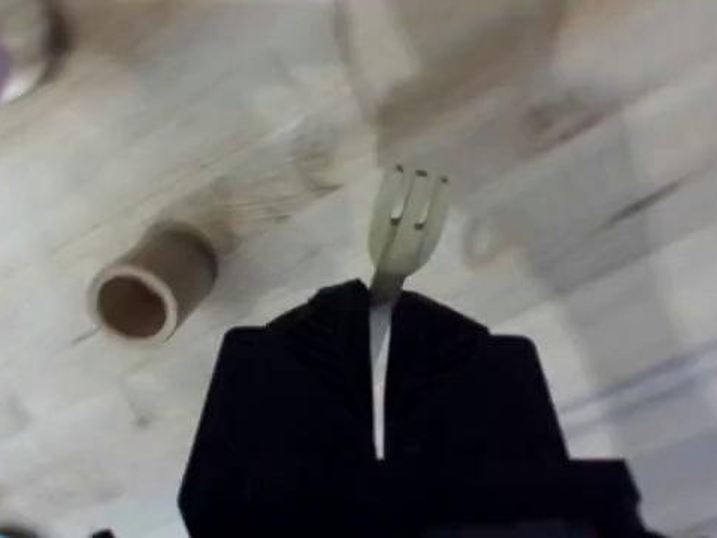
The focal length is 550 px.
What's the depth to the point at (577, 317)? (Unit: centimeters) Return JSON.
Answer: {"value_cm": 36.6}
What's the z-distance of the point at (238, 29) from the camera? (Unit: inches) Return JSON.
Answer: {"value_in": 12.5}
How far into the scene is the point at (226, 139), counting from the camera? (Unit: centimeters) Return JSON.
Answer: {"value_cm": 34.6}
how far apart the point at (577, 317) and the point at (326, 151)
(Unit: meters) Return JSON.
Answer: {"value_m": 0.200}
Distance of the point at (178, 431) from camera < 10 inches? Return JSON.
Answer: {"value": false}
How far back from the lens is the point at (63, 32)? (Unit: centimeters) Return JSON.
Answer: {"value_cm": 33.0}
